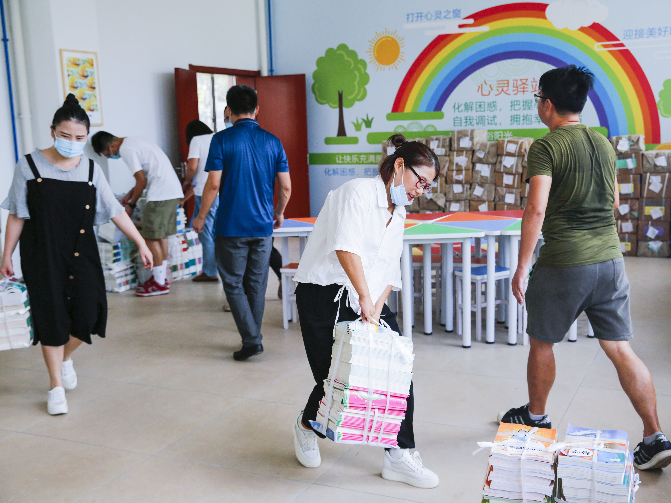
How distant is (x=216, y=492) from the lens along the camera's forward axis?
2.36 m

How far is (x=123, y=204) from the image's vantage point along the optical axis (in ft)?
19.8

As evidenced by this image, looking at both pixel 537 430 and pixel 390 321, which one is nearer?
pixel 537 430

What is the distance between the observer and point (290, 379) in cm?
354

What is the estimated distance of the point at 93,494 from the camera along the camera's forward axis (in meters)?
2.37

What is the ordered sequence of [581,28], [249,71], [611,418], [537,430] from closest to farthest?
[537,430], [611,418], [581,28], [249,71]

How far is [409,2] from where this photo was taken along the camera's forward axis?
814 centimetres

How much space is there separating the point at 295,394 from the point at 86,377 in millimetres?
1326

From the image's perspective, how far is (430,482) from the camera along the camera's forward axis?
7.70 feet

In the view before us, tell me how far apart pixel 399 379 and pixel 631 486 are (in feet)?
2.48

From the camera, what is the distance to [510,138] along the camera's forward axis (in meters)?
7.40

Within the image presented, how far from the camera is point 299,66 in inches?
353

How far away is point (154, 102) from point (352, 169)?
295 centimetres

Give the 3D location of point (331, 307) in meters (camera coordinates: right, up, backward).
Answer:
(-0.01, -0.21, -2.28)

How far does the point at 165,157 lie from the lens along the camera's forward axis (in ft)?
18.9

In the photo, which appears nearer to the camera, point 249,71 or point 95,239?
point 95,239

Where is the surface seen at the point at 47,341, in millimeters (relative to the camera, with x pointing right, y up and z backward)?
(-1450, -453, -3075)

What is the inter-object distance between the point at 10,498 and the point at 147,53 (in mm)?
5890

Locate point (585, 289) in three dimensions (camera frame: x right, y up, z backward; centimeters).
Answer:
(99, -15, -236)

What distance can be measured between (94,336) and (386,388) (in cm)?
310

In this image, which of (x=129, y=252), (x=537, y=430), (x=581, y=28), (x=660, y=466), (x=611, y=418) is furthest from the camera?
(x=581, y=28)

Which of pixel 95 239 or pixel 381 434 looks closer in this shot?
pixel 381 434

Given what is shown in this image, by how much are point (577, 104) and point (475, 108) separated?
228 inches
